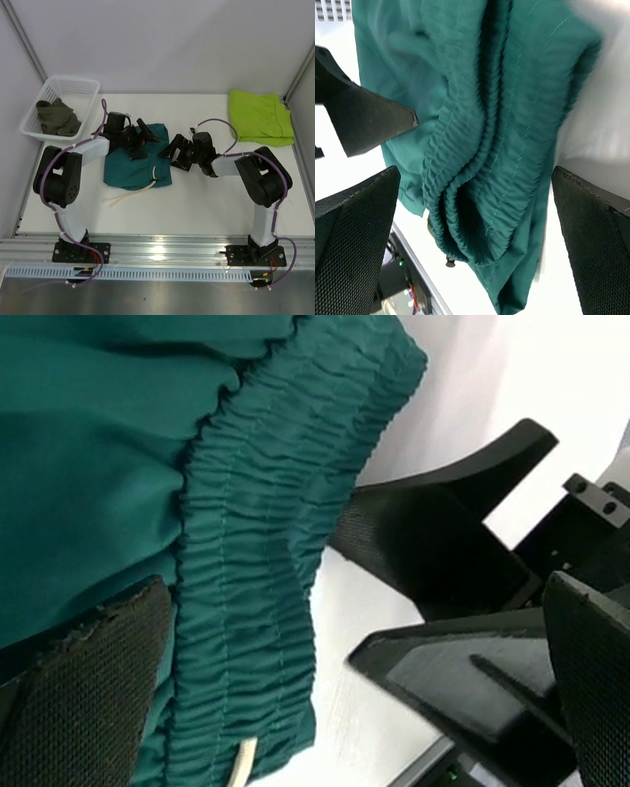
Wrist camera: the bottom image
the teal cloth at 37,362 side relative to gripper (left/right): left
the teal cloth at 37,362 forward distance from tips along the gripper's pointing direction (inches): 0.4
